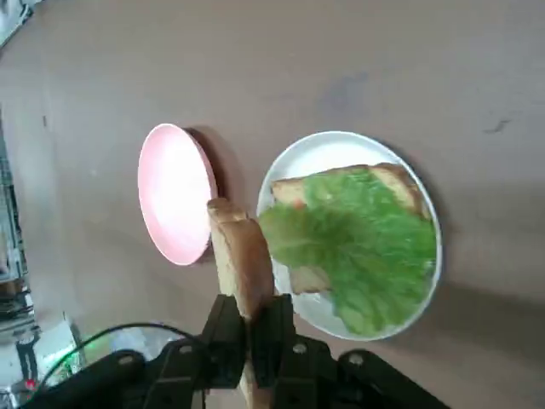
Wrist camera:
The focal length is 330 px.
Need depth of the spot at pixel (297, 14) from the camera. Approx. 0.306 m.
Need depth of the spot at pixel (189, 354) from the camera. Approx. 0.098 m.
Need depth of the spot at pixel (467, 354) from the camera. Approx. 0.244 m.
